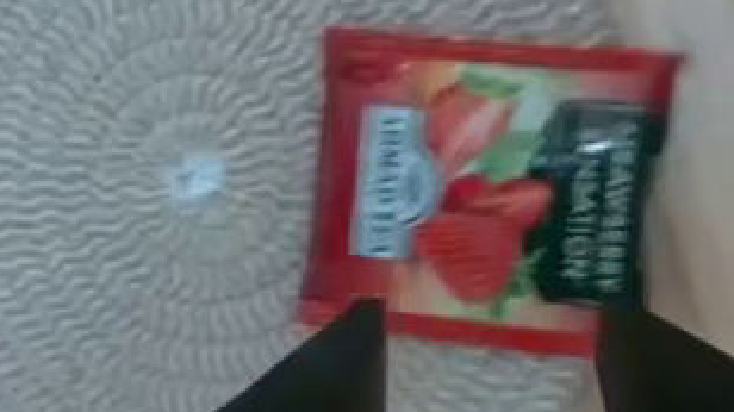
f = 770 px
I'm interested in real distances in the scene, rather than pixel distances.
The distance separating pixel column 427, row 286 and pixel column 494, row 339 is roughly 1.8 cm.
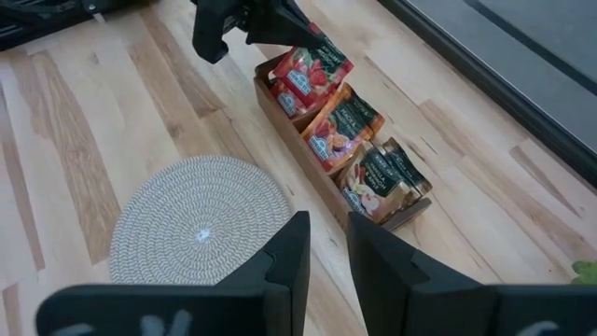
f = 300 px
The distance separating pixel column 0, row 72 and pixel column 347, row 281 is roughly 57.5 cm.
